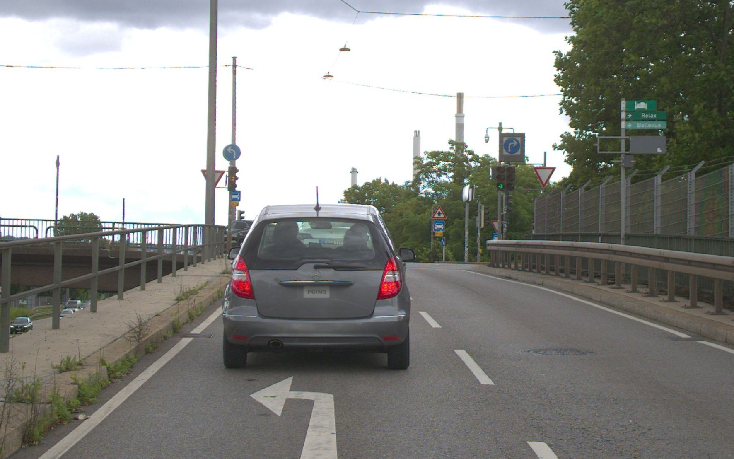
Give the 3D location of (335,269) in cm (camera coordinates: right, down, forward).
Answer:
(-28, 34, 1250)

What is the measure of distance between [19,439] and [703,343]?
401 inches

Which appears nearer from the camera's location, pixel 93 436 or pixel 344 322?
pixel 93 436

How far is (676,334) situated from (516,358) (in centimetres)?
422

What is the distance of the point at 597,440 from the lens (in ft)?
31.6

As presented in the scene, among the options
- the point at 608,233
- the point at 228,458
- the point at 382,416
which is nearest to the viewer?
the point at 228,458

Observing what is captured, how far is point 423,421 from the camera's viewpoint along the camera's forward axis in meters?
10.2

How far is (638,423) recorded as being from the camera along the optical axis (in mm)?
10335

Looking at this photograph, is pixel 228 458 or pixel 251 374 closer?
pixel 228 458

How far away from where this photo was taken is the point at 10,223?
50.4 m

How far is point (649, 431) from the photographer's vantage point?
9936 mm

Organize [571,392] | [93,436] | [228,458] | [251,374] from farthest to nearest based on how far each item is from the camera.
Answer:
1. [251,374]
2. [571,392]
3. [93,436]
4. [228,458]

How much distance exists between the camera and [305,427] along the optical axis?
388 inches

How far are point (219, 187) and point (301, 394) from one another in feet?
123

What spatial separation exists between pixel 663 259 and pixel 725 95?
1150 cm

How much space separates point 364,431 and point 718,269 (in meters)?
11.0

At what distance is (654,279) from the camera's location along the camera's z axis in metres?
26.7

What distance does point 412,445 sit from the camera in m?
9.32

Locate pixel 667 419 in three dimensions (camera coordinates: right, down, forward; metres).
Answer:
(2.24, 1.40, 10.54)

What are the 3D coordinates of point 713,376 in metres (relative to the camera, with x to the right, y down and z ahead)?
(3.24, 1.36, 13.26)

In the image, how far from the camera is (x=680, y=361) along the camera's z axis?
1458cm

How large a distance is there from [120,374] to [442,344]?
5.09m
